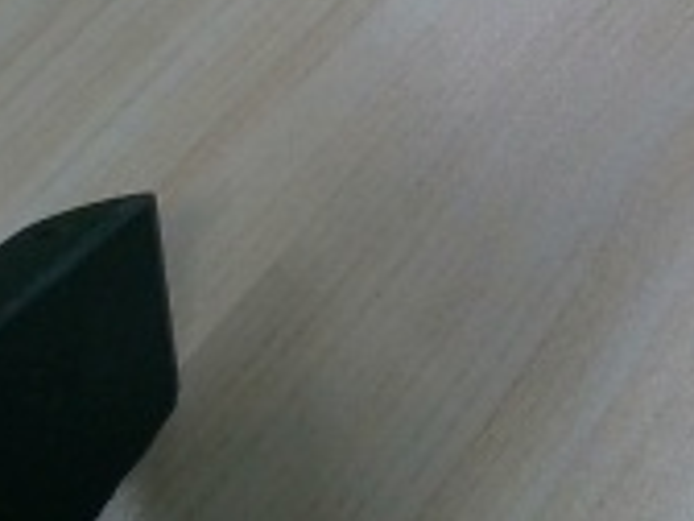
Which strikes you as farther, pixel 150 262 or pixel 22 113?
pixel 22 113

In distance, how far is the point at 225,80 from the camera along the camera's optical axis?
11.8cm

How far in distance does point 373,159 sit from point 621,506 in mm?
49

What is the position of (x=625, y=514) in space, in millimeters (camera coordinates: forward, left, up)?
(91, -28, -26)

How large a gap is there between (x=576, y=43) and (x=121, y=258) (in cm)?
6.3

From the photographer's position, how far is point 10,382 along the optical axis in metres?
0.07

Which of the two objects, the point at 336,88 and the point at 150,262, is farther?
the point at 336,88

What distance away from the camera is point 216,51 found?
0.394 ft

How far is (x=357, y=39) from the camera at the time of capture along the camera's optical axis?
0.384 ft

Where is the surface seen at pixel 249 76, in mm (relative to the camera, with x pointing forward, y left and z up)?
(118, 12, 24)

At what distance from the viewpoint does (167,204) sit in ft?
0.37

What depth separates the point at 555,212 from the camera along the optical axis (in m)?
0.10

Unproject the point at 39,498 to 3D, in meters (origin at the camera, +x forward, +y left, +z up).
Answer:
(0.073, 0.022, -0.017)

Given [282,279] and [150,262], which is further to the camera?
[282,279]

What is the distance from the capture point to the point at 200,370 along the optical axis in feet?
0.34

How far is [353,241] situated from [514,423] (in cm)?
2.8

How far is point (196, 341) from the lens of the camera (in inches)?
4.17

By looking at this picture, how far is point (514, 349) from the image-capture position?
0.10 metres

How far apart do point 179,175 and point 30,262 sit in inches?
1.57

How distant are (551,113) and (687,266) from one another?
1.00 inches

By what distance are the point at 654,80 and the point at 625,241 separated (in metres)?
0.02
